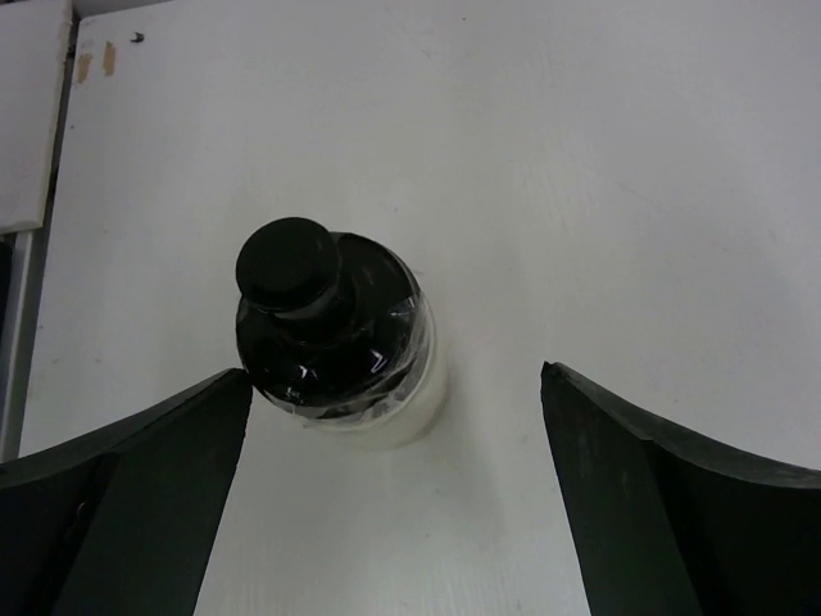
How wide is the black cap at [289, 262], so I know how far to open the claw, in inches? 0.9 in
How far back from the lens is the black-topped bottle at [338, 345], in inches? 5.3 in
